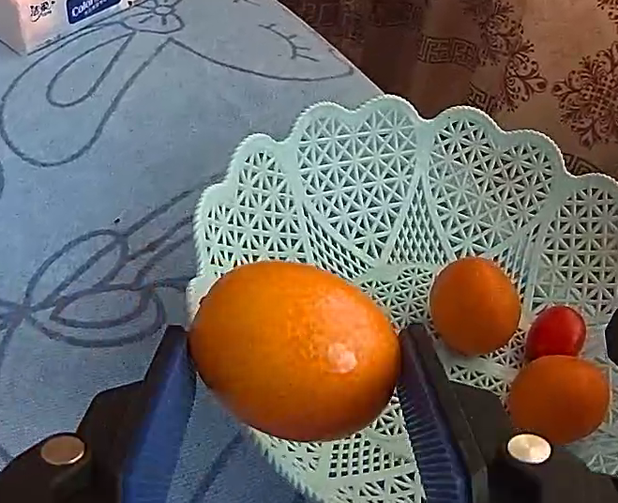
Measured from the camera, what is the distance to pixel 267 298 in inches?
4.23

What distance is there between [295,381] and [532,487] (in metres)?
0.05

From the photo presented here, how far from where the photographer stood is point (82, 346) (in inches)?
8.44

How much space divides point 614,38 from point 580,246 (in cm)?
45.1

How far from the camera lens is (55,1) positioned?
338 millimetres

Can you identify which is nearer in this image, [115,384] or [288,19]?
[115,384]

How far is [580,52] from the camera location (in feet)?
1.93

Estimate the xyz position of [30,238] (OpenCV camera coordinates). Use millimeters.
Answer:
(-128, -4, 244)

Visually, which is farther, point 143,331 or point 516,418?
point 143,331

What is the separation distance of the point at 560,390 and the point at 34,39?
368 mm

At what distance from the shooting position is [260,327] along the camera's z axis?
4.13 inches

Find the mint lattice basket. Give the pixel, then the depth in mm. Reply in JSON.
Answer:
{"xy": [395, 173], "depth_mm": 272}

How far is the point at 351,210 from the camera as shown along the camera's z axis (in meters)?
0.26

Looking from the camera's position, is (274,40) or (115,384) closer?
(115,384)

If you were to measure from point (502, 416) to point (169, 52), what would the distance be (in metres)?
0.34

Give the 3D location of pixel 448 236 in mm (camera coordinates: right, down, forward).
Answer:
(68, -7, 276)

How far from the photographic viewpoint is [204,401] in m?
0.21

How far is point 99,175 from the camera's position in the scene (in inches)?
10.89
